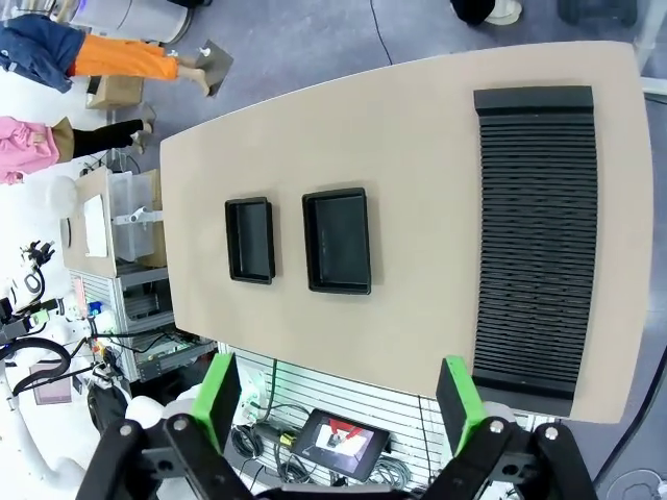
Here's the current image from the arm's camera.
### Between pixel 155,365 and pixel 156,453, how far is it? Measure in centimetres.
About 221.9 centimetres apart.

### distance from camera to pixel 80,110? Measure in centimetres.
Roughly 281.4 centimetres.

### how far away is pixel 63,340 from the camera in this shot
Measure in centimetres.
That's 157.1 centimetres.

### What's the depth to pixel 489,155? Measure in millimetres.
Roughly 509 millimetres from the viewpoint.

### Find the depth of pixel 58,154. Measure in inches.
Estimated at 82.9 inches.

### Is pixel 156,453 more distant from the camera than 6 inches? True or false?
False.

